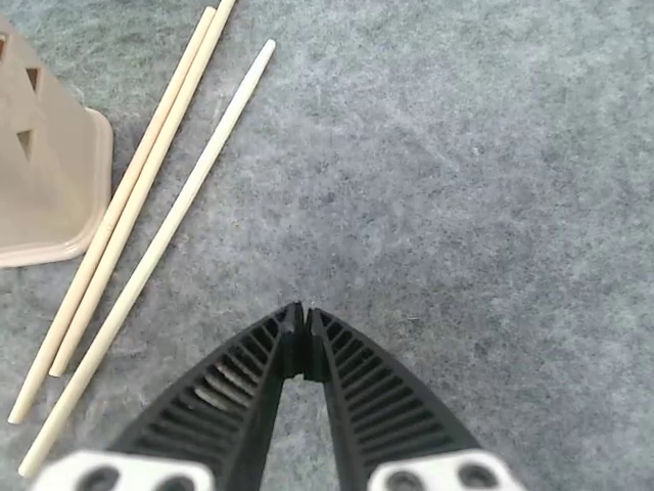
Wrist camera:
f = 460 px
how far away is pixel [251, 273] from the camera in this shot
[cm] 18.0
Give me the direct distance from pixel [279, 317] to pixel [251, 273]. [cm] 5.6
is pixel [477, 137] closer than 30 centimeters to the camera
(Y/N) Y
